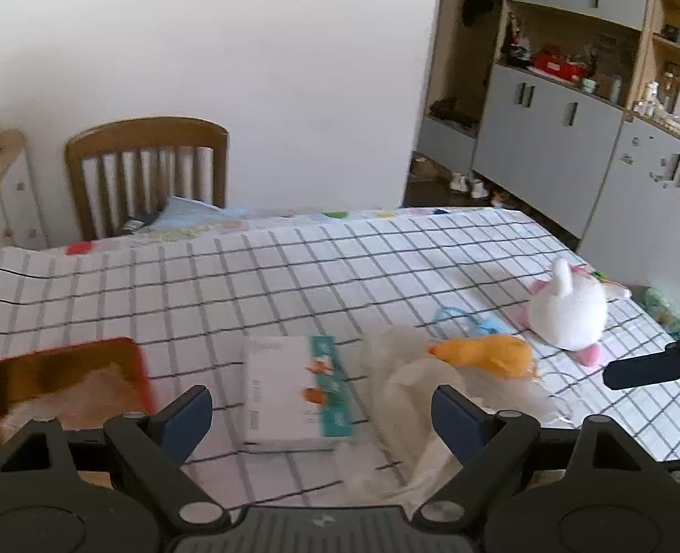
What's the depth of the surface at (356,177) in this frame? 4.7 feet
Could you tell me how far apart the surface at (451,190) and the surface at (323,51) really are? 6.0 feet
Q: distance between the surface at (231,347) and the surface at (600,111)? 7.3 feet
